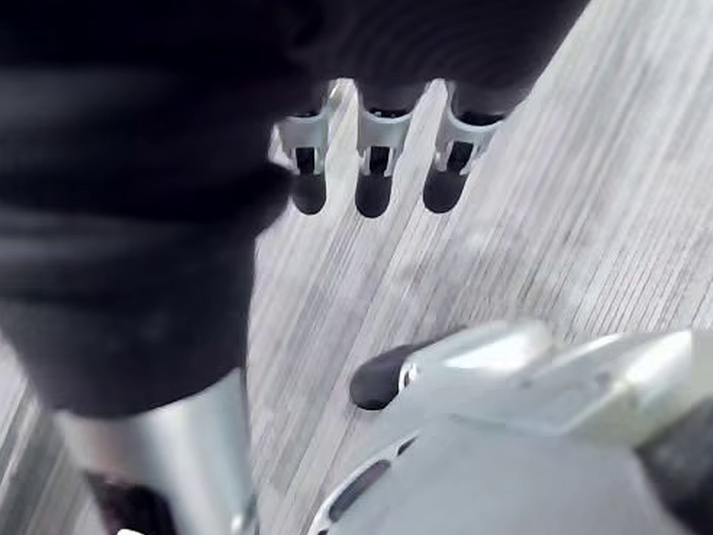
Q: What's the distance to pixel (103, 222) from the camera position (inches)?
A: 2.0 in from the camera.
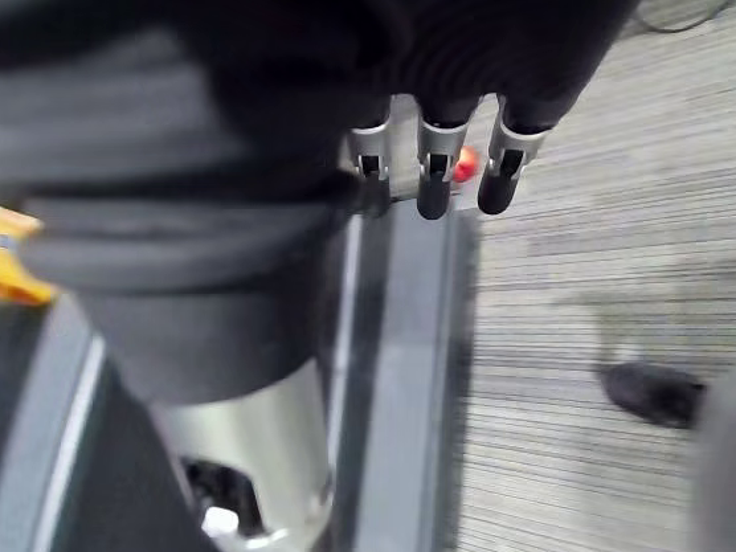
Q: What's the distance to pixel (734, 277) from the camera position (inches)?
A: 19.2 in from the camera.
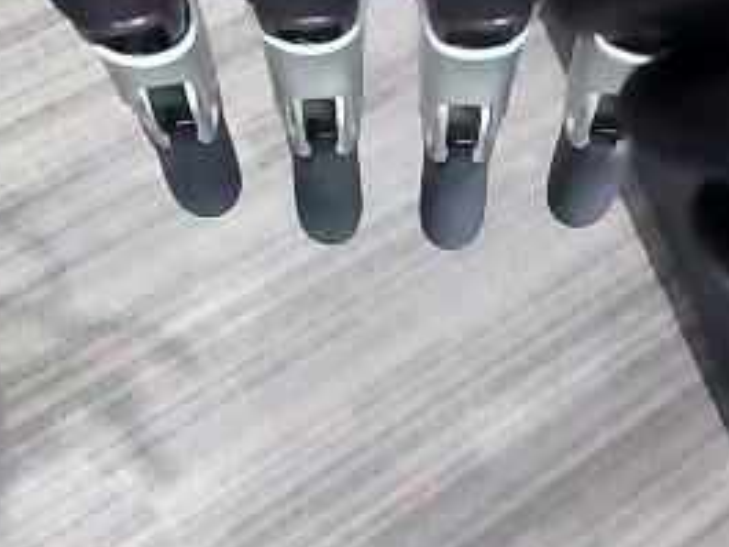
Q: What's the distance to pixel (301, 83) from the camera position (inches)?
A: 6.1 in from the camera.
